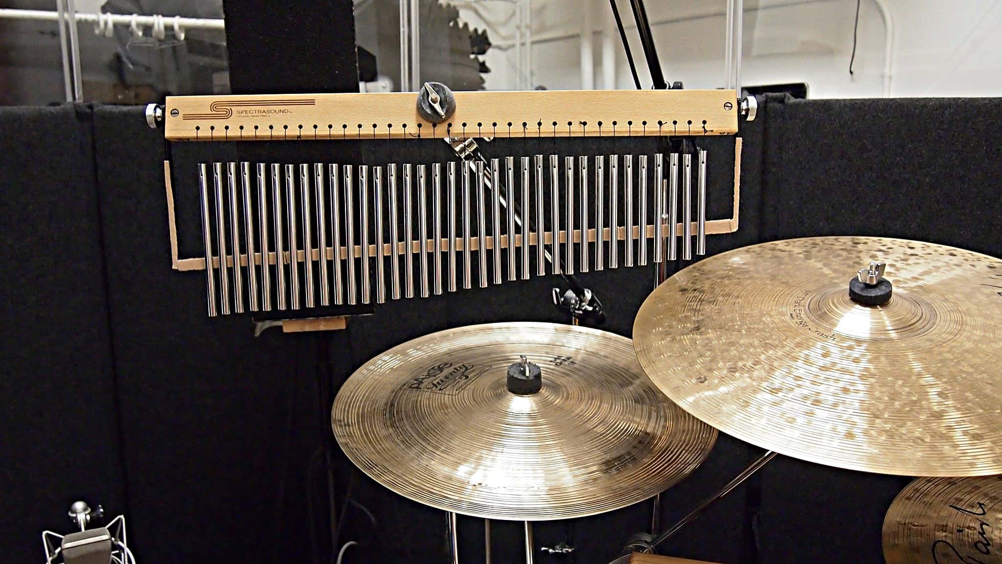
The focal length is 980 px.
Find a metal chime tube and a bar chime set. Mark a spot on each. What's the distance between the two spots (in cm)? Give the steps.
Metal chime tube: at (206, 240), depth ≈ 103.8 cm
Bar chime set: at (440, 196), depth ≈ 107.9 cm
Gap across the image ≈ 25.0 cm
Depth gap = 107.9 − 103.8 = 4.1 cm
Straight-line distance = √(gap across the image² + depth gap²) = √(25.0² + 4.1²) = 25.3 cm
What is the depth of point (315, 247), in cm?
107.2
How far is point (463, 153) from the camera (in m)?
1.054
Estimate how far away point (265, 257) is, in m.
1.046
